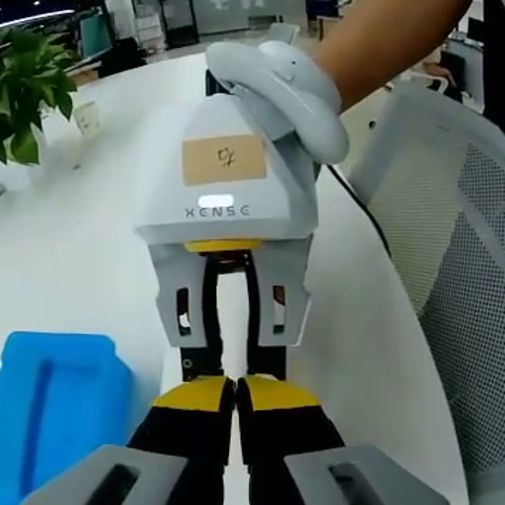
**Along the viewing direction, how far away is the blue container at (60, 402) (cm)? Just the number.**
21.2

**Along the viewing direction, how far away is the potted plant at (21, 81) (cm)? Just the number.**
37.8

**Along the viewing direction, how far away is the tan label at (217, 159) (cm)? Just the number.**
8.8

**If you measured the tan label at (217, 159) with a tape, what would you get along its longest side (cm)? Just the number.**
2.5

